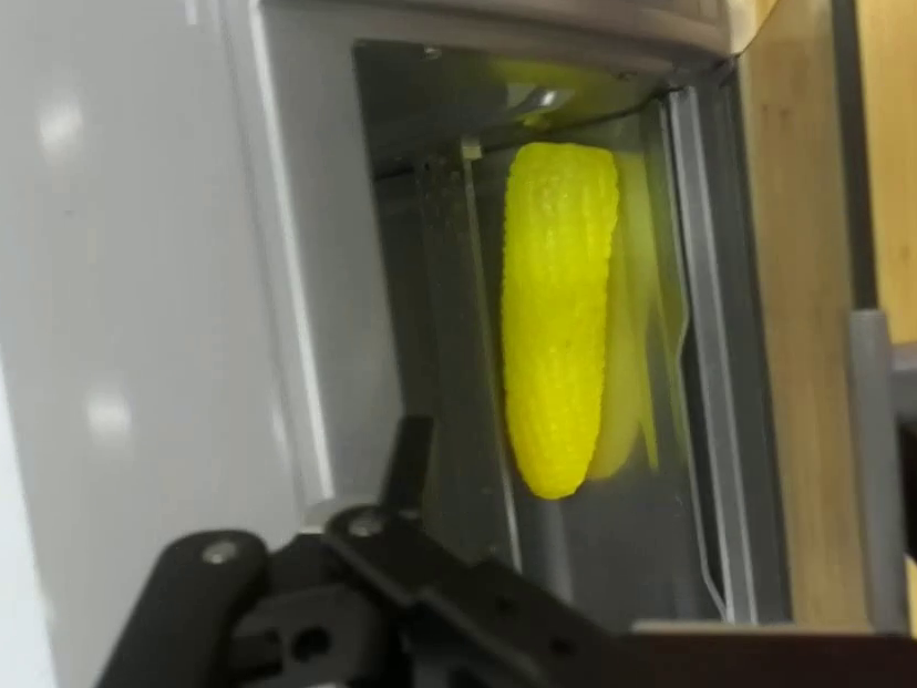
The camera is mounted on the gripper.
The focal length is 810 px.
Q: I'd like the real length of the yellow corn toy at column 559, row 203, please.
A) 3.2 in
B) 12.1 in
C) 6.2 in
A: C
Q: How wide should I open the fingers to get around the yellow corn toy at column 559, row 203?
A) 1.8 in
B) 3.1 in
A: A
